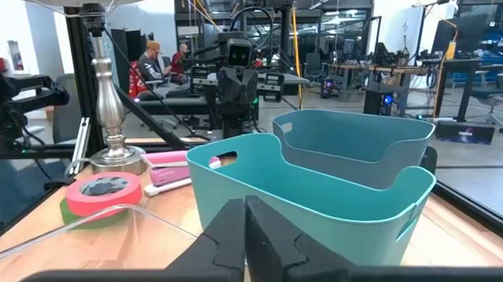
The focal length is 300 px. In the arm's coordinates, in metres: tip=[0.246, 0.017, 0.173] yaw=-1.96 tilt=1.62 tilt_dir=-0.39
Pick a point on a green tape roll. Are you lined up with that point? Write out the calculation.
Green tape roll: at (68, 217)
Going straight down, the gripper lands: below the picture
Gap right in the picture: about -0.243 m
Gap up in the picture: about 0.306 m
Picture right, in the arm's axes = (cos(yaw), sin(yaw)) = (cos(-1.96), sin(-1.96)) = (-0.379, -0.925)
Picture up, in the arm's axes = (-sin(yaw), cos(yaw)) = (0.925, -0.379)
Move = gap right * picture right + gap up * picture up = -0.243 * (-0.379, -0.925) + 0.306 * (0.925, -0.379) = (0.375, 0.109) m
New position = tip + move = (0.246, 0.017) + (0.375, 0.109) = (0.621, 0.126) m
Distance to move = sqrt(0.375^2 + 0.109^2) = 0.391 m
Lined up (within 0.02 m)? 0.391 >= 0.02, so no
